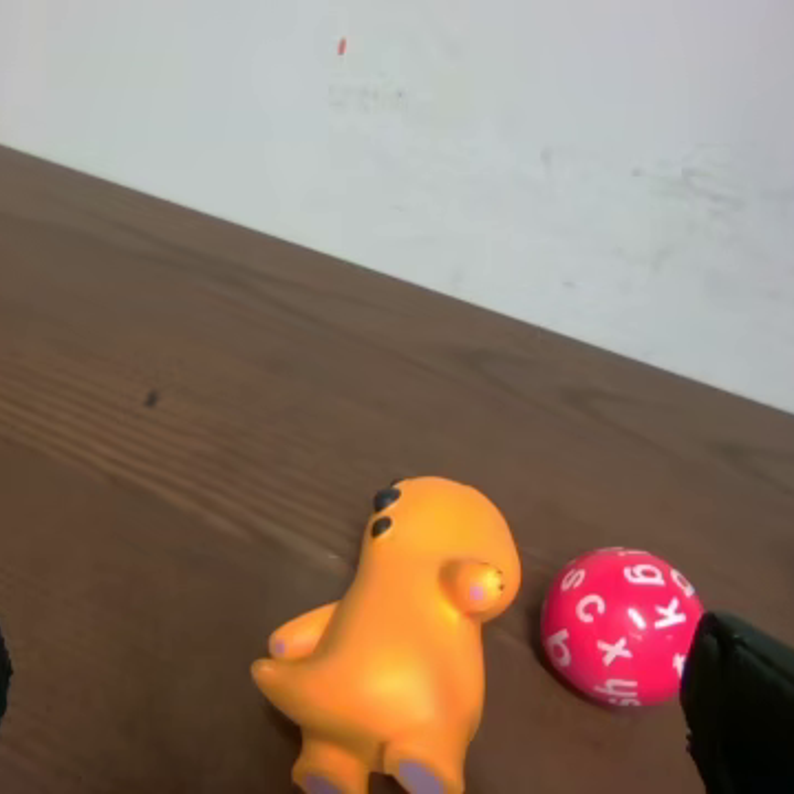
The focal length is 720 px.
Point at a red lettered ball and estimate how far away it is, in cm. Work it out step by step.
Pixel: (620, 618)
Edges: (594, 698), (640, 553)
Size in pixels = sqrt((640 - 594)**2 + (698 - 553)**2) = 152 px
Actual size ~ 6.2 cm
Depth = focal length * actual size / size in pixels = 720 * 6.2 / 152 = 29.4 cm
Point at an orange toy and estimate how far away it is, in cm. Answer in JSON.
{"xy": [376, 671], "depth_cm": 22.1}
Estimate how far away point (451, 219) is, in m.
0.58
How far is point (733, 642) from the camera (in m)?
0.08
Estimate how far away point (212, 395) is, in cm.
42.6
